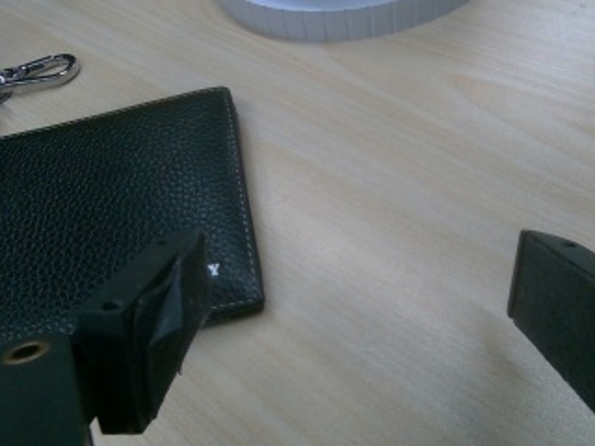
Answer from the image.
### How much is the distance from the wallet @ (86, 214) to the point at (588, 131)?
around 18.6 cm

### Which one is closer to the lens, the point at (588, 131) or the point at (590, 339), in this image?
the point at (590, 339)

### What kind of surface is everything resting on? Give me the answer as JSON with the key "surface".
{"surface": "light wood-grain tabletop"}

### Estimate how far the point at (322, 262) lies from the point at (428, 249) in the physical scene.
around 3.6 cm

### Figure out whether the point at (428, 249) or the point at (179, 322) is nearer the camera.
the point at (179, 322)

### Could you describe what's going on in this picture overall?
A gripper's two dark jaws reach in from the lower left and right edges over a pale wood-grain surface. A black textured leather wallet with pale stitching lies on the left, partly behind one jaw, with a shiny metal clip above it. At the top edge, part of a round, light grey object with a ridged side can be seen.

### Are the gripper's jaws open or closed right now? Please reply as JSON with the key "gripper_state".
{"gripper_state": "open"}

